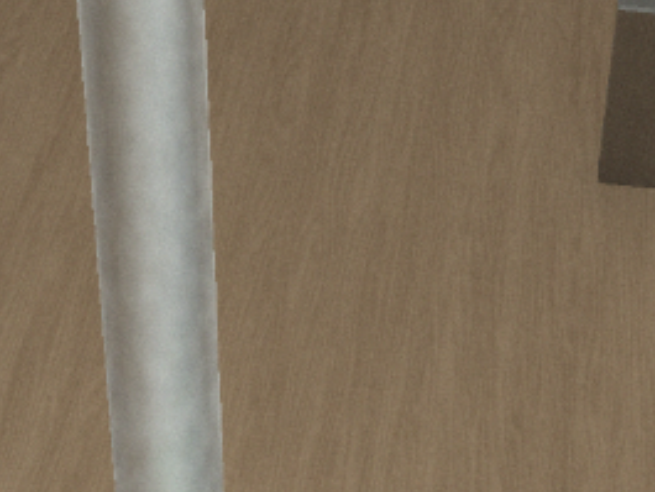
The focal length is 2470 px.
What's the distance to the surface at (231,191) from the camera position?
280 centimetres

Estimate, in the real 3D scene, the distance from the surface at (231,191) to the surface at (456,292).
31 centimetres

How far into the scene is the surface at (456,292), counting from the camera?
265 centimetres

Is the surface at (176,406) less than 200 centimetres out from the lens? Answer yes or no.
yes

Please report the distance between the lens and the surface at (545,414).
248 centimetres

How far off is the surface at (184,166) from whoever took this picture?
90 centimetres

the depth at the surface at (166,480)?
98 centimetres

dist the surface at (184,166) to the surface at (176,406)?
11 centimetres

